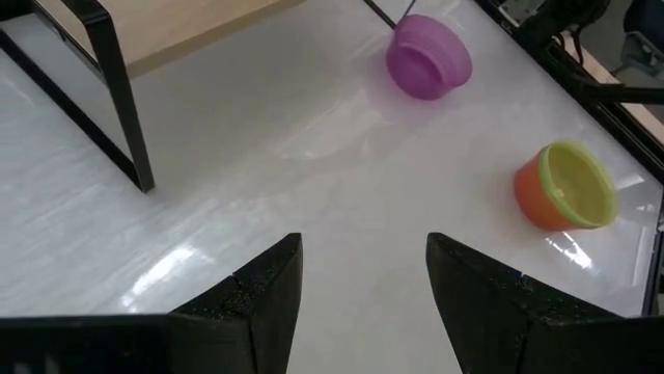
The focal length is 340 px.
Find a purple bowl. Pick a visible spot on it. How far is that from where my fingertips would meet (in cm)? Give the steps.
Where the fingertips would meet: pixel (365, 249), depth ≈ 11.0 cm
Purple bowl: pixel (430, 63), depth ≈ 48.2 cm
Forward = object depth - fingertip depth = 48.2 - 11.0 = 37.2 cm
Right of the fingertips ≈ 12.7 cm
Down from the fingertips ≈ -20.1 cm
Total distance = √(forward² + right² + down²) = √(37.2² + 12.7² + (-20.1)²) = 44.1 cm
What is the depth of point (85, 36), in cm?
15.8
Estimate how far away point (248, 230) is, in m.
0.308
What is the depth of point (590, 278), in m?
0.461
